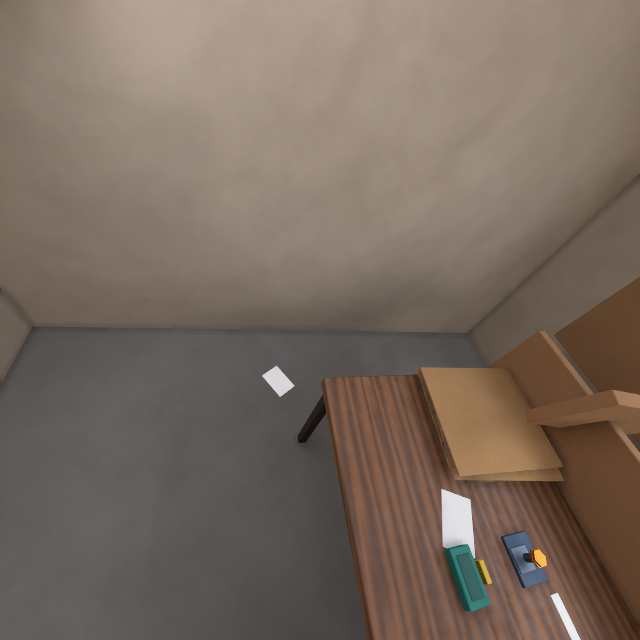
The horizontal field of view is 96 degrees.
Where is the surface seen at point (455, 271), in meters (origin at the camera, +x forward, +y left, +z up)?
(2.079, -0.984, 0.352)

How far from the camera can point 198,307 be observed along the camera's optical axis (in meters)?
1.935

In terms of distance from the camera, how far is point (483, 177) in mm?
1515

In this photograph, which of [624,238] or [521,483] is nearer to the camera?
[521,483]

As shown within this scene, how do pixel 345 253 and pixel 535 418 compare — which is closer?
pixel 535 418

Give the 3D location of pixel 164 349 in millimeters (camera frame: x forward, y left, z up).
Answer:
(1948, 1058, -201)

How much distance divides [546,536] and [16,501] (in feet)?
7.415

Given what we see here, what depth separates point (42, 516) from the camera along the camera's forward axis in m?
1.305

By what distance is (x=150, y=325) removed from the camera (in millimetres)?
1998

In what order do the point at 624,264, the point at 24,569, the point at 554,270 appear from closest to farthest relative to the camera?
the point at 24,569 < the point at 624,264 < the point at 554,270

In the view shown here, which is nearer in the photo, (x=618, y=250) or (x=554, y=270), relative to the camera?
(x=618, y=250)

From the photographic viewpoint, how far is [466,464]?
1.099 metres

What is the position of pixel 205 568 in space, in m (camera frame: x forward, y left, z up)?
(1.333, 0.533, -1.158)

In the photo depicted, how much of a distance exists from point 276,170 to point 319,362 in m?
1.357

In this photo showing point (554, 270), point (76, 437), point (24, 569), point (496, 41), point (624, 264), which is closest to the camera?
point (496, 41)

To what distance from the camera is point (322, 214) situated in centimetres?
153.1

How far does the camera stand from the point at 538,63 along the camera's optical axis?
3.776 feet

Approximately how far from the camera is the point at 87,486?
55.45 inches

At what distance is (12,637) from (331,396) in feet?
4.935

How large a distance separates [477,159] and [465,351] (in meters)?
1.757

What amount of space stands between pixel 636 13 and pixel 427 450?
185.0 cm

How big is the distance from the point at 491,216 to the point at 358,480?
1.658 m

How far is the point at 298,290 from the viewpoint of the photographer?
1965 millimetres
